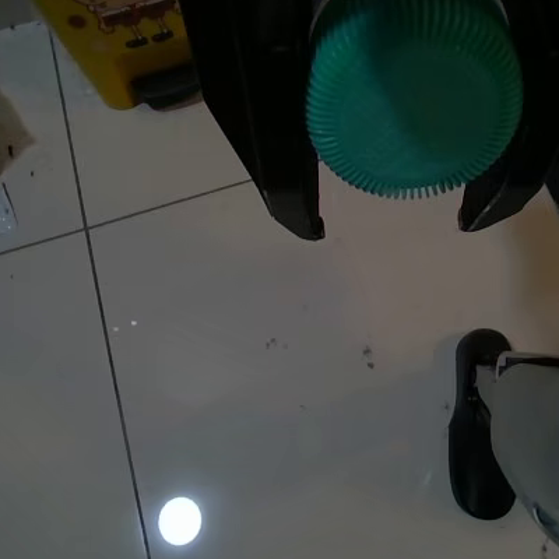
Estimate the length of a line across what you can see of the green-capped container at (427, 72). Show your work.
True span ≈ 2.6 cm
Edge pixels: (309, 72), (521, 72)
Span in pixels = 521 − 309 = 212 px
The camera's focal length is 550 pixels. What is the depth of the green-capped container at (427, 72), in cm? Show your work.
Depth = focal length × true span ÷ span in pixels = 550 × 2.6 ÷ 212 = 6.7 cm
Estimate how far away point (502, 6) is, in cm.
6.9
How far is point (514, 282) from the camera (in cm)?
64.5
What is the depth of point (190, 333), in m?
0.628
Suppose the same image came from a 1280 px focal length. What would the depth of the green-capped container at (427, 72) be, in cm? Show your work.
Depth = focal length × true span ÷ span in pixels = 1280 × 2.6 ÷ 212 = 15.7 cm
